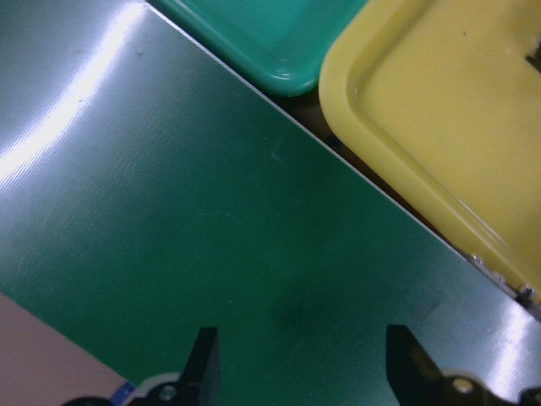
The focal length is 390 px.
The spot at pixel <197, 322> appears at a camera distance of 18.9 centimeters.
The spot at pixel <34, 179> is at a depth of 17.8 centimeters.
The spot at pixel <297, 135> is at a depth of 17.2 centimeters.
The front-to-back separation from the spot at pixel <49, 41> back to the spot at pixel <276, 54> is 6.4 centimeters.
